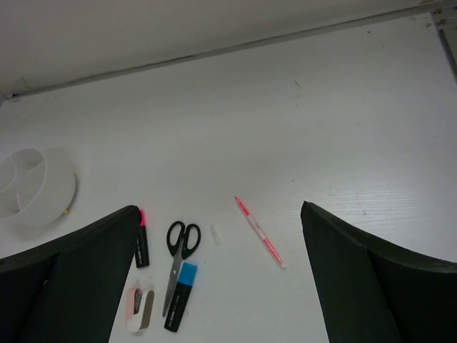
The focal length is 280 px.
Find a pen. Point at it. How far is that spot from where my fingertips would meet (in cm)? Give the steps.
Where the fingertips would meet: at (219, 209), depth ≈ 14.9 cm
Pen: at (259, 231), depth ≈ 46.5 cm
Ahead = object depth − fingertip depth = 46.5 − 14.9 = 31.6 cm
Right of the fingertips ≈ 5.4 cm
Down from the fingertips ≈ 7.7 cm
Total distance = √(ahead² + right² + down²) = √(31.6² + 5.4² + 7.7²) = 33.0 cm
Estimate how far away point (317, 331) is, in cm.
39.3
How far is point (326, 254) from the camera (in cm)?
11.0
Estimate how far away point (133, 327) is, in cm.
44.0
